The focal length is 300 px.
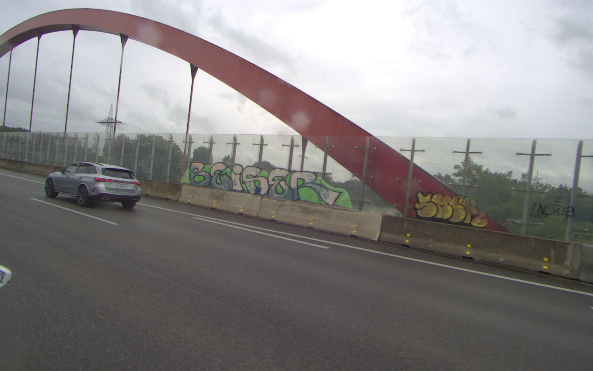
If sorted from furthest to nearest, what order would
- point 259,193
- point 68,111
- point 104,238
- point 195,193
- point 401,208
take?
point 68,111 → point 195,193 → point 259,193 → point 401,208 → point 104,238

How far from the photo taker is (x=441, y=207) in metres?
11.7

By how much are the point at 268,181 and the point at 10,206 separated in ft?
32.6

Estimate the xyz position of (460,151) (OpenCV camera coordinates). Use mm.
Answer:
(6119, -1553, 11489)

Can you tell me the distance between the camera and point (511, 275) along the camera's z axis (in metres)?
8.59

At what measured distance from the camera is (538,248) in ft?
30.5

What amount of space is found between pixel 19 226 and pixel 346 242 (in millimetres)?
8930

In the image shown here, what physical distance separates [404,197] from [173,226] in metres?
9.19

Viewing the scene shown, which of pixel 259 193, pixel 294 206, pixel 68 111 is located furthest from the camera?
pixel 68 111

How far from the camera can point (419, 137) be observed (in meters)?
12.3

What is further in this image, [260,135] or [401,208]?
[260,135]

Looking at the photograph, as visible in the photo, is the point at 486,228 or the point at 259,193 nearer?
the point at 486,228

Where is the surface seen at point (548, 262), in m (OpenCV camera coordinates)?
(7.52, 1.99, 9.12)

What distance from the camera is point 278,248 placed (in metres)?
8.13

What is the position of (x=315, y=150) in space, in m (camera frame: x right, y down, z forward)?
(0.86, -2.01, 14.66)

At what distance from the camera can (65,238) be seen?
20.2 feet

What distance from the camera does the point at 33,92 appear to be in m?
37.3

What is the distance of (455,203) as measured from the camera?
11765 millimetres

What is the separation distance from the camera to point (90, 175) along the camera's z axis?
36.8 feet

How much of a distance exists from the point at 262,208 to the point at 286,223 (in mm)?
1661

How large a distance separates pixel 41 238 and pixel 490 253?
1194 cm

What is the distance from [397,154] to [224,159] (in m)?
9.73

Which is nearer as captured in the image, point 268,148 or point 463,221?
point 463,221
